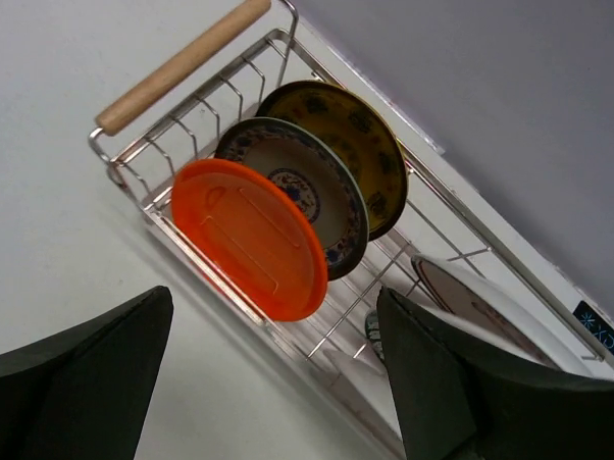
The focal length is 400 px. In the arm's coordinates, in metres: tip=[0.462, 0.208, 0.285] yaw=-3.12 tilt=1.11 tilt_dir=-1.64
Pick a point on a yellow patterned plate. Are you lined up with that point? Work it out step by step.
Yellow patterned plate: pixel (361, 129)
Where the gripper would land if lowered vertically: (237, 321)
Gap right in the picture ≈ 0.082 m
Gap up in the picture ≈ 0.140 m
Picture right, in the arm's axes = (cos(yaw), sin(yaw)) = (cos(-3.12), sin(-3.12)) = (-1.000, -0.022)
Picture up, in the arm's axes = (-sin(yaw), cos(yaw)) = (0.022, -1.000)
Move = gap right * picture right + gap up * picture up = 0.082 * (-1.000, -0.022) + 0.140 * (0.022, -1.000) = (-0.079, -0.142) m
Target = tip + move = (0.462, 0.208) + (-0.079, -0.142) = (0.383, 0.066) m
Length of the move = sqrt((-0.079)^2 + (-0.142)^2) = 0.162 m
Lined up (within 0.02 m)? 0.162 >= 0.02, so no
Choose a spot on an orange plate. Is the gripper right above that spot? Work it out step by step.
Orange plate: pixel (250, 237)
Where the gripper would land if lowered vertically: (237, 321)
Gap right in the picture ≈ 0.002 m
Gap up in the picture ≈ 0.062 m
Picture right, in the arm's axes = (cos(yaw), sin(yaw)) = (cos(-3.12), sin(-3.12)) = (-1.000, -0.022)
Picture up, in the arm's axes = (-sin(yaw), cos(yaw)) = (0.022, -1.000)
Move = gap right * picture right + gap up * picture up = 0.002 * (-1.000, -0.022) + 0.062 * (0.022, -1.000) = (-0.001, -0.062) m
Target = tip + move = (0.462, 0.208) + (-0.001, -0.062) = (0.461, 0.146) m
Length of the move = sqrt((-0.001)^2 + (-0.062)^2) = 0.062 m
Lined up (within 0.02 m)? 0.062 >= 0.02, so no
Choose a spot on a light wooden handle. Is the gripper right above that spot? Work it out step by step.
Light wooden handle: pixel (182, 67)
Where the gripper would land if lowered vertically: (237, 321)
Gap right in the picture ≈ -0.049 m
Gap up in the picture ≈ 0.147 m
Picture right, in the arm's axes = (cos(yaw), sin(yaw)) = (cos(-3.12), sin(-3.12)) = (-1.000, -0.022)
Picture up, in the arm's axes = (-sin(yaw), cos(yaw)) = (0.022, -1.000)
Move = gap right * picture right + gap up * picture up = -0.049 * (-1.000, -0.022) + 0.147 * (0.022, -1.000) = (0.052, -0.146) m
Target = tip + move = (0.462, 0.208) + (0.052, -0.146) = (0.514, 0.062) m
Length of the move = sqrt(0.052^2 + (-0.146)^2) = 0.155 m
Lined up (within 0.02 m)? 0.155 >= 0.02, so no
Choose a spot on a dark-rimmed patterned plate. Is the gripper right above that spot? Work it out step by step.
Dark-rimmed patterned plate: pixel (306, 179)
Where the gripper would land if lowered vertically: (237, 321)
Gap right in the picture ≈ 0.043 m
Gap up in the picture ≈ 0.105 m
Picture right, in the arm's axes = (cos(yaw), sin(yaw)) = (cos(-3.12), sin(-3.12)) = (-1.000, -0.022)
Picture up, in the arm's axes = (-sin(yaw), cos(yaw)) = (0.022, -1.000)
Move = gap right * picture right + gap up * picture up = 0.043 * (-1.000, -0.022) + 0.105 * (0.022, -1.000) = (-0.041, -0.106) m
Target = tip + move = (0.462, 0.208) + (-0.041, -0.106) = (0.421, 0.102) m
Length of the move = sqrt((-0.041)^2 + (-0.106)^2) = 0.114 m
Lined up (within 0.02 m)? 0.114 >= 0.02, so no
